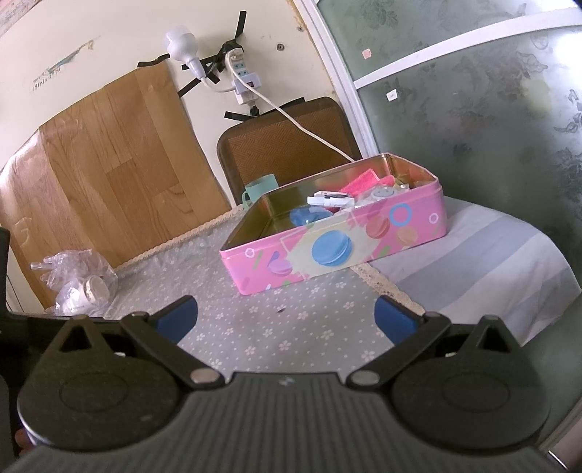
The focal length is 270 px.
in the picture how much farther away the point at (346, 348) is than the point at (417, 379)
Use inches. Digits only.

6.2

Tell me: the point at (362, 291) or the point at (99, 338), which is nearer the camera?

point at (99, 338)

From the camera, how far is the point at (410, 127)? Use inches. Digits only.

19.9

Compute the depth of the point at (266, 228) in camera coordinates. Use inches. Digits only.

21.6

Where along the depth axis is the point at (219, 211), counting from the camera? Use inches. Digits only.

27.4

